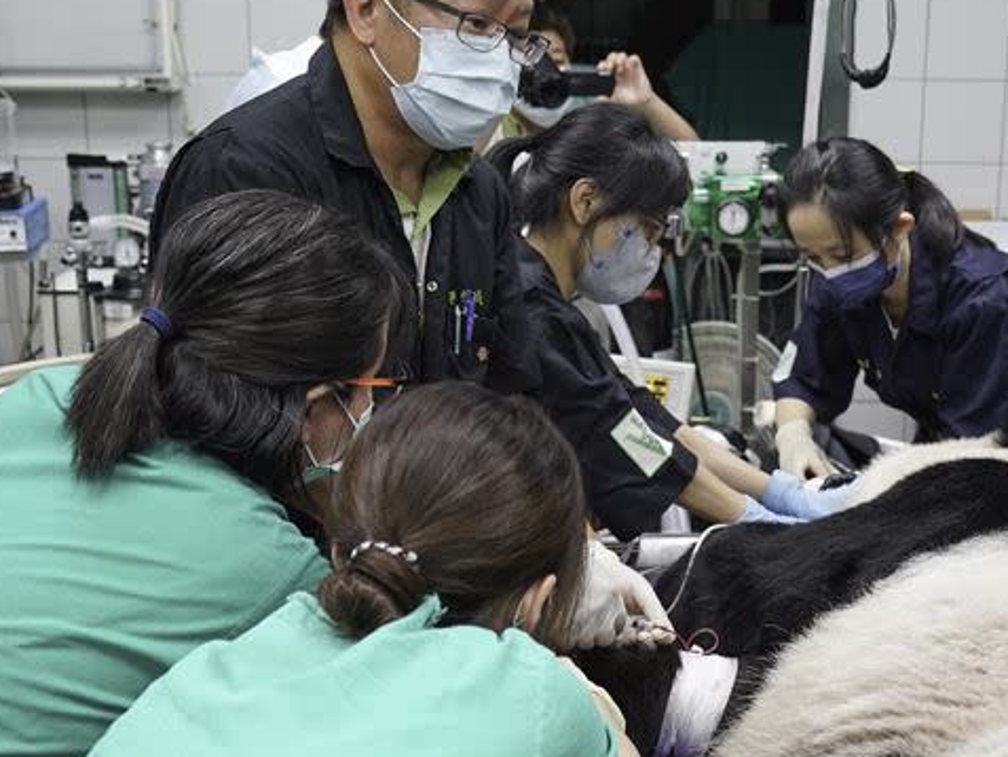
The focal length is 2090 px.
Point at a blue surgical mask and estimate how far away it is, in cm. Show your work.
Pixel: (453, 87)
Endpoints: (370, 47), (501, 115)
Apparent size = sqrt((501 - 370)^2 + (115 - 47)^2) = 148 px
Actual size: about 15.0 cm
Distance = focal length * actual size / apparent size = 2090 * 15.0 / 148 = 211.8 cm
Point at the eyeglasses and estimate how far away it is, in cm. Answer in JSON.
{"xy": [478, 26], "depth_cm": 212.7}
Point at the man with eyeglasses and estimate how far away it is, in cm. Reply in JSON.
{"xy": [406, 111], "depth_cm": 213.1}
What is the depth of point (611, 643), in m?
2.007
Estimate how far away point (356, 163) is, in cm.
210.2
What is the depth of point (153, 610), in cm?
164.0
